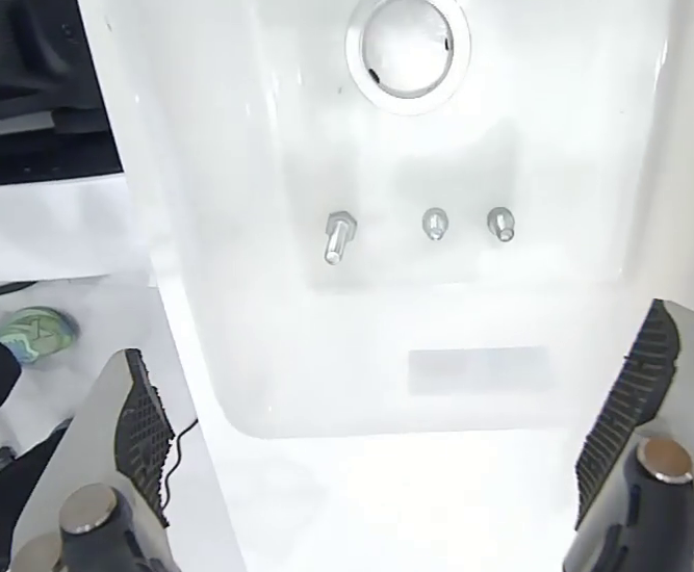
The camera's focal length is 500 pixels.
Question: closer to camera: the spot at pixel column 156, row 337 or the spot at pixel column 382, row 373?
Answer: the spot at pixel column 382, row 373

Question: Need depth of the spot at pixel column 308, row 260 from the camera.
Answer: 0.264 m

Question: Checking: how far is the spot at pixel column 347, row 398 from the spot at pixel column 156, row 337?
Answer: 0.979 m

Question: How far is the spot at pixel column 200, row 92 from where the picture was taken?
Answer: 0.219 m

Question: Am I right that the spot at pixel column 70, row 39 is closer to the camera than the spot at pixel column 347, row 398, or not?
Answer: no

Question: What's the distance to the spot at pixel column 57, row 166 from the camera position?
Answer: 0.556 m

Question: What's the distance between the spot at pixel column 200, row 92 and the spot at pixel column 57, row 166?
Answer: 0.414 m

